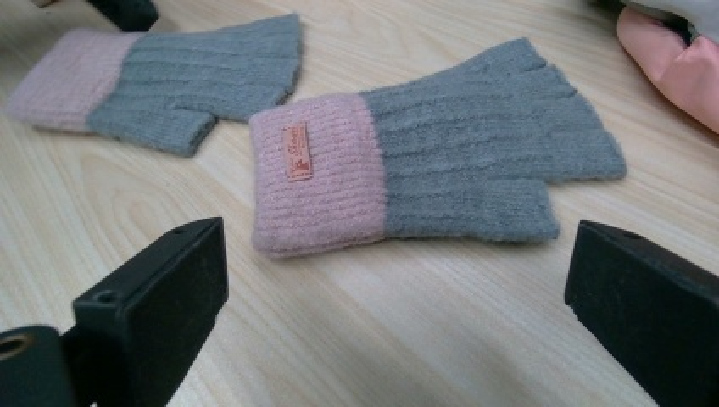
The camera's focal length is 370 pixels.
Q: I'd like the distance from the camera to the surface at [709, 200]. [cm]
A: 14.7 cm.
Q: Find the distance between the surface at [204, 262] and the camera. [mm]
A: 78 mm.
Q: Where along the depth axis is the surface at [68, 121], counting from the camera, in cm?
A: 20.6 cm.
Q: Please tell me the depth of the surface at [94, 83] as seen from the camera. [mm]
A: 217 mm.
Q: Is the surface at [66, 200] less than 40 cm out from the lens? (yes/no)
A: Yes.
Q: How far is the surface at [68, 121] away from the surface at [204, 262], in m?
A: 0.192 m.
